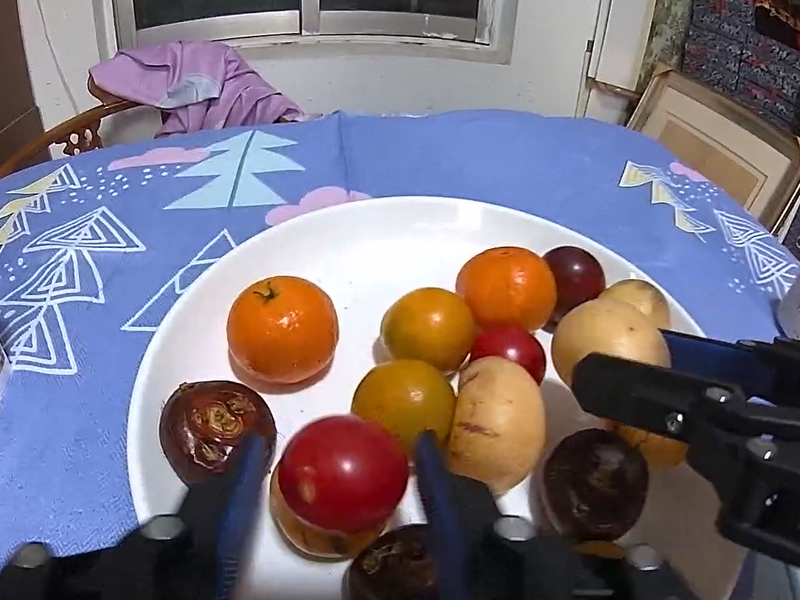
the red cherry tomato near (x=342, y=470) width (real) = 1.2 inches
